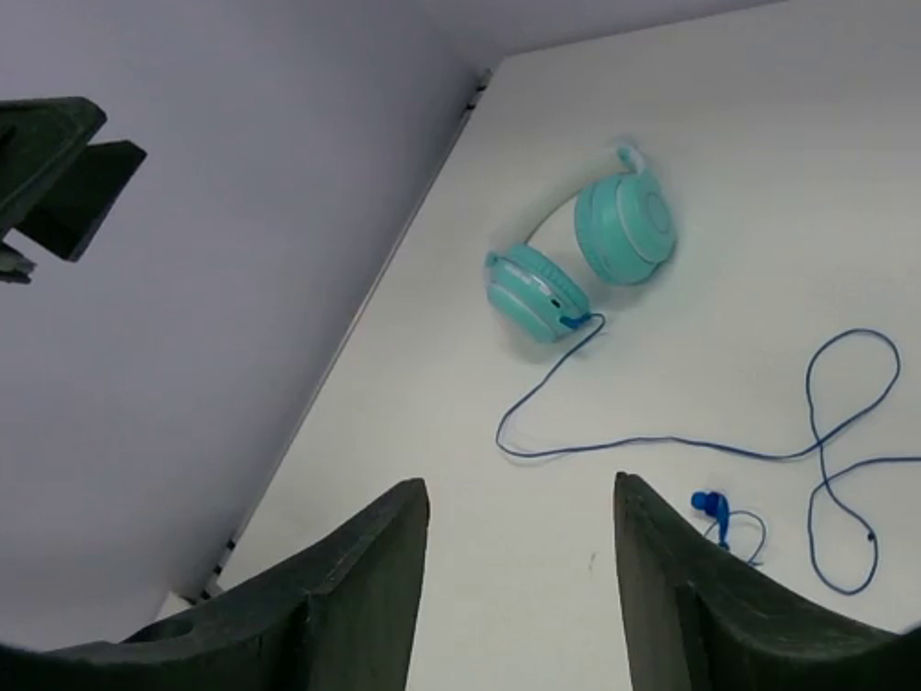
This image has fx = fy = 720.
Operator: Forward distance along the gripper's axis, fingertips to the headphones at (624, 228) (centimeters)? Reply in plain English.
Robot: The axial distance from the jaws to the headphones at (624, 228) is 34.5 centimeters.
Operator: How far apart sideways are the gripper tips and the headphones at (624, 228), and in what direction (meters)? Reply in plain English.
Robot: The horizontal offset in the image from the tool tip to the headphones at (624, 228) is 0.064 meters to the right.
